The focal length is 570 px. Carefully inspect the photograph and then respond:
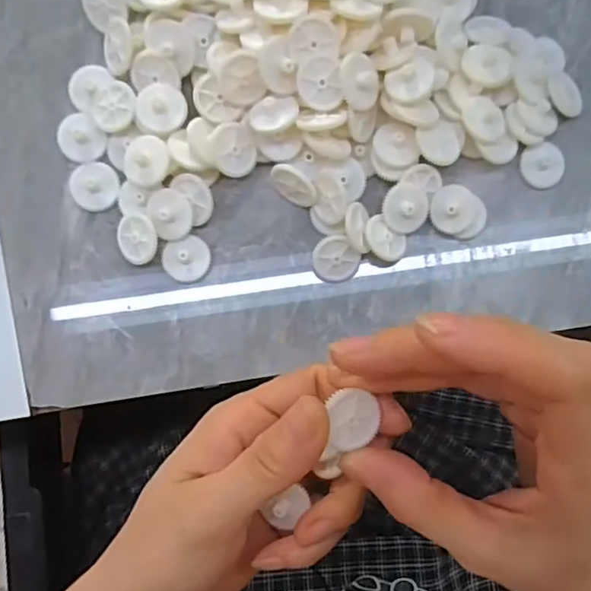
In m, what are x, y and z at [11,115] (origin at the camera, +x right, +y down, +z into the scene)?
(-0.124, -0.077, 0.288)

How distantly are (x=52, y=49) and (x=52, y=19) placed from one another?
0.014 meters

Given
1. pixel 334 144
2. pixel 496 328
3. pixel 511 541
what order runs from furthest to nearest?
pixel 334 144
pixel 511 541
pixel 496 328

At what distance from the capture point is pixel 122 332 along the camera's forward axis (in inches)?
10.84

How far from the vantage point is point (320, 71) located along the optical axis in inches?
10.16

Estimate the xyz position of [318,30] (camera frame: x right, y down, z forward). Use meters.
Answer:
(0.011, -0.107, 0.256)

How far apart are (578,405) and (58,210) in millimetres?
238

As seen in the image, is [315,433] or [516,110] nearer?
[315,433]

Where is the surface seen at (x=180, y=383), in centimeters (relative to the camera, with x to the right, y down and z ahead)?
(-5.2, 4.2, 27.2)

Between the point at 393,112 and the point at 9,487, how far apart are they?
301 millimetres

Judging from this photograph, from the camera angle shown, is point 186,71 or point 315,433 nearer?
point 315,433

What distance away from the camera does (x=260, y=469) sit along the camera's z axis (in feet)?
0.611

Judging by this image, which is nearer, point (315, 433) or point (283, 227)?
point (315, 433)

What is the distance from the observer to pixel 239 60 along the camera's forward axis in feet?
0.850

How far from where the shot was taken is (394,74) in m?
0.262

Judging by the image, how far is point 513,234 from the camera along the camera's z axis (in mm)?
276

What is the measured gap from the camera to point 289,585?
28.4 cm

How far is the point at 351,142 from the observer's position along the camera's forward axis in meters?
0.270

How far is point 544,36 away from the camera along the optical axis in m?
0.283

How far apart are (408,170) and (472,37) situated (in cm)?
6.9

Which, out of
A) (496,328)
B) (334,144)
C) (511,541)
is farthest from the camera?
(334,144)

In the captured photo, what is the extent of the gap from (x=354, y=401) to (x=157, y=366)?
0.116 metres

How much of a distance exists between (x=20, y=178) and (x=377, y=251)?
16.4 cm
